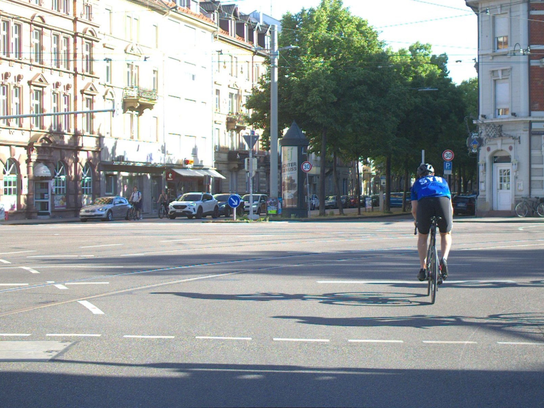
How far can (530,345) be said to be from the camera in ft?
36.1

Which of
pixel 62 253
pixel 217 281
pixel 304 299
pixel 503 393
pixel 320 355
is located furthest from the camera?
pixel 62 253

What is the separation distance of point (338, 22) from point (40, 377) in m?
61.5

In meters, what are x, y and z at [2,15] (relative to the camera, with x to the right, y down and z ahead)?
(-14.68, -10.23, 63.53)

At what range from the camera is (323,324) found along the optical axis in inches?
480

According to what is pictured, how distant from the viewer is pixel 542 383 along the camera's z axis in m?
8.92

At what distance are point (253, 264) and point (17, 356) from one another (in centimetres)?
1098

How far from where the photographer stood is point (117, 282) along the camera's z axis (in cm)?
1681

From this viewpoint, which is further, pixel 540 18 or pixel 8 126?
pixel 8 126

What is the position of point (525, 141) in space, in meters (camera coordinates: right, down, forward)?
(12.60, -3.08, 57.93)

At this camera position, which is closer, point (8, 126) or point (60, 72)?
point (8, 126)

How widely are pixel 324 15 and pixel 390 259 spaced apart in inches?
1883

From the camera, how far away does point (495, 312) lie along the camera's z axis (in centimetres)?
1347

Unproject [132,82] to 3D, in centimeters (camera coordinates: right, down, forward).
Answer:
(-957, -830, 7998)

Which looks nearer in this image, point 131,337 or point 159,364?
point 159,364

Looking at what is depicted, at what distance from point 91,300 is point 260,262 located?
669cm

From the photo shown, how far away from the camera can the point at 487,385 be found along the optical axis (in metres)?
8.73

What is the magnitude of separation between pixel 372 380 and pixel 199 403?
1.61m

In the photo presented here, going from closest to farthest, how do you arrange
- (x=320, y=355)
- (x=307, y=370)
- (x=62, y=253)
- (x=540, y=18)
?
(x=307, y=370), (x=320, y=355), (x=62, y=253), (x=540, y=18)

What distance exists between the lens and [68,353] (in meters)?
9.84

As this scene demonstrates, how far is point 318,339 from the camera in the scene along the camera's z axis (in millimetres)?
11006

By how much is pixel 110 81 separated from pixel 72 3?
263 inches

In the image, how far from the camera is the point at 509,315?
13145 millimetres
